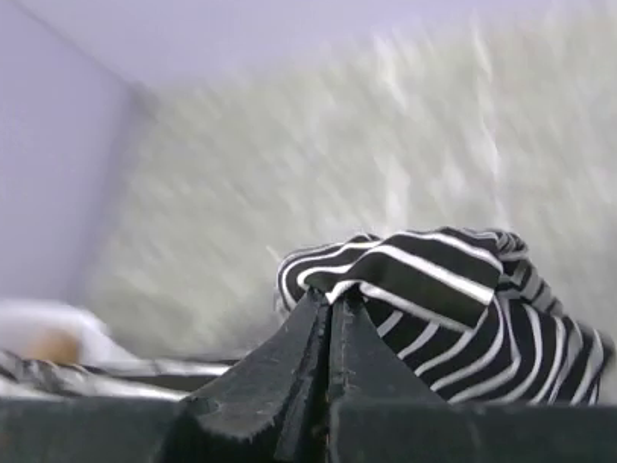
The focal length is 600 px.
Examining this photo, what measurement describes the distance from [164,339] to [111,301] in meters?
0.118

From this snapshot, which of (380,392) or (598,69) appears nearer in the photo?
(380,392)

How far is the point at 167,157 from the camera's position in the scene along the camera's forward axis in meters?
0.808

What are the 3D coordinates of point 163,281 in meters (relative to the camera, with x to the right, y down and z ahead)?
(-0.172, 0.060, 0.730)

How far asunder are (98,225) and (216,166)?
0.702ft

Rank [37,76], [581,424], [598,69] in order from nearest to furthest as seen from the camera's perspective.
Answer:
[581,424] < [598,69] < [37,76]

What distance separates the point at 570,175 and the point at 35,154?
0.712 metres

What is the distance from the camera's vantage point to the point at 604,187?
46.8cm

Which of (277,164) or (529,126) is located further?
(277,164)

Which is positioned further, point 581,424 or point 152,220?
point 152,220

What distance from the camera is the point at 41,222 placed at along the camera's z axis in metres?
0.866

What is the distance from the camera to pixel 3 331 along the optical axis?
0.740 meters

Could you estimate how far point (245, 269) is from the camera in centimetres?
66.2

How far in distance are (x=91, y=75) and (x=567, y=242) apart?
0.753 metres

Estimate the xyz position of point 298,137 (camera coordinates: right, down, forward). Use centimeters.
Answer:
(-1.0, -10.7, 68.2)

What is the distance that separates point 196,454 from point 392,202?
54.9 cm

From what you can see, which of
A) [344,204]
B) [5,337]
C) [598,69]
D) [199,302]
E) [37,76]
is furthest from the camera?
[37,76]

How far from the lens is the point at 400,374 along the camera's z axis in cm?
8.8

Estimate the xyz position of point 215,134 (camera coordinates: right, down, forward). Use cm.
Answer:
(-11.7, -12.4, 77.0)

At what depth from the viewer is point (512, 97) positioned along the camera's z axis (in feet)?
1.778

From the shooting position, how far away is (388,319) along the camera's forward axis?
0.145 metres

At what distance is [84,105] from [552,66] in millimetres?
685

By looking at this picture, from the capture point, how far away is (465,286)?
0.145 meters
